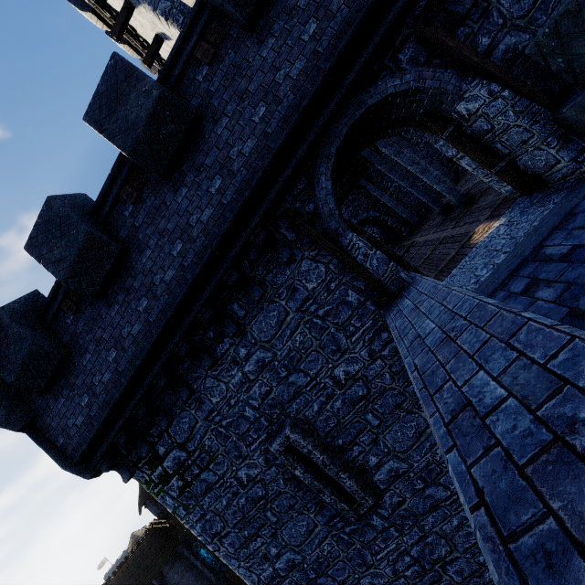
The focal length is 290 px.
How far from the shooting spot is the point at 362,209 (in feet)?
74.1

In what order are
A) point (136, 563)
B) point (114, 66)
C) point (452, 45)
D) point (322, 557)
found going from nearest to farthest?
point (452, 45), point (114, 66), point (322, 557), point (136, 563)

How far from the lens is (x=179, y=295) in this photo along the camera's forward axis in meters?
6.04

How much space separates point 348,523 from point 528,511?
6881 mm

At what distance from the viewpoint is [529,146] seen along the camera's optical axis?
4.86 m

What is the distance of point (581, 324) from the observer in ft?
9.31

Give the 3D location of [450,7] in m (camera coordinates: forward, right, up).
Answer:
(4.74, 2.55, 4.61)

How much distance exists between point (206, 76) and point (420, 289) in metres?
5.37

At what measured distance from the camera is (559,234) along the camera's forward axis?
422 centimetres

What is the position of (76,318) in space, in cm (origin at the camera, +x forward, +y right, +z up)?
(677, -500, -60)

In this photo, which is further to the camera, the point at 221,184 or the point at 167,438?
the point at 167,438

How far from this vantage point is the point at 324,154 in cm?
548

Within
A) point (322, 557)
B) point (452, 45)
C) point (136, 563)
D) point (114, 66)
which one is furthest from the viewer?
point (136, 563)

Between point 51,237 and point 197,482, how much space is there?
6471 millimetres

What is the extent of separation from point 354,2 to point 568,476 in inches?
255

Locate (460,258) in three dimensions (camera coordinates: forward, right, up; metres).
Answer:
(7.49, 4.29, 0.88)

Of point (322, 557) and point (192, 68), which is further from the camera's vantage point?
point (322, 557)

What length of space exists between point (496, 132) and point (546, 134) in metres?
0.72

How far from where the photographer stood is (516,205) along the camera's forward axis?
6441 millimetres

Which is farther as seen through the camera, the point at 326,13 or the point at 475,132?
the point at 475,132

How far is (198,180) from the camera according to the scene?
18.6ft

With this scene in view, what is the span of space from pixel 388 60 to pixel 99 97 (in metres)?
5.23

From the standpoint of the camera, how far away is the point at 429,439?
5824 mm
